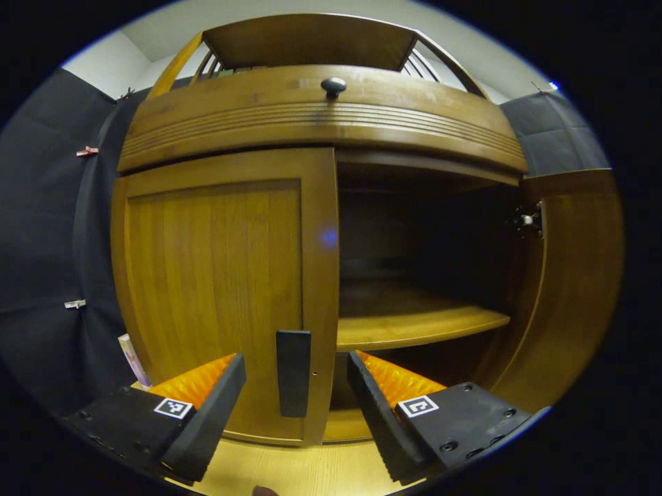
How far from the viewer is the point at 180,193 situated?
18.7 cm

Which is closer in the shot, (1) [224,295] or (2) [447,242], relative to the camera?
(1) [224,295]

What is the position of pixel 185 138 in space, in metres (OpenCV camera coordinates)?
(-0.157, -0.144, 0.179)

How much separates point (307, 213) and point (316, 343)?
149 millimetres

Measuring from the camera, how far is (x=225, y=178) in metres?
0.189

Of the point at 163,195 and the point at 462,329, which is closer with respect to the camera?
the point at 163,195

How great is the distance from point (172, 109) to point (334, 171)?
23.7 cm

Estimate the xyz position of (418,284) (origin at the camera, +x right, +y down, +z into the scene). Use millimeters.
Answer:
(202, 92, 467)

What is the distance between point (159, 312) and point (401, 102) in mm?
407

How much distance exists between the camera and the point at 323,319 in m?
0.209

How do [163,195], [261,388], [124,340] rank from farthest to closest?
[124,340] > [261,388] > [163,195]

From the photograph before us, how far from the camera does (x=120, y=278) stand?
0.589 feet

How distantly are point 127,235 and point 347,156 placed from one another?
27.6 centimetres

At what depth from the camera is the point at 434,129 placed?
7.85 inches

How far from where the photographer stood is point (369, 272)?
55.6 cm

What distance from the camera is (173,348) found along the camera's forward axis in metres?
0.199

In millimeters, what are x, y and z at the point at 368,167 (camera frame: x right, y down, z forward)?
(45, -102, 231)

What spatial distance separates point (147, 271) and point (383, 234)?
507 mm

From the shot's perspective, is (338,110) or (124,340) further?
(124,340)

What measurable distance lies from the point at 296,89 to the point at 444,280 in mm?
484

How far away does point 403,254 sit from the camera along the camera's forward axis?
56.1 centimetres

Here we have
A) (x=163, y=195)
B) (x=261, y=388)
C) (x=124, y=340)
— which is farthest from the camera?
(x=124, y=340)

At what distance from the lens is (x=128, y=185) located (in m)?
0.173
